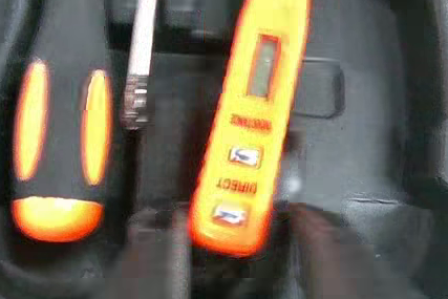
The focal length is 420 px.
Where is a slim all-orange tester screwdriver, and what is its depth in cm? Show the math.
Position in the image: (247, 114)
Endpoints: (223, 89), (293, 103)
Apparent size = sqrt((293 - 223)^2 + (103 - 89)^2) = 71 px
Real size ≈ 1.6 cm
Distance from the camera = focal length * real size / apparent size = 420 * 1.6 / 71 = 9.5 cm
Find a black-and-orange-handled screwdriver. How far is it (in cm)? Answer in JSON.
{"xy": [59, 131], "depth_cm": 10.3}
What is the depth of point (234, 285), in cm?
9.4
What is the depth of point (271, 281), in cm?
9.5
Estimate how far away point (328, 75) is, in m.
0.130
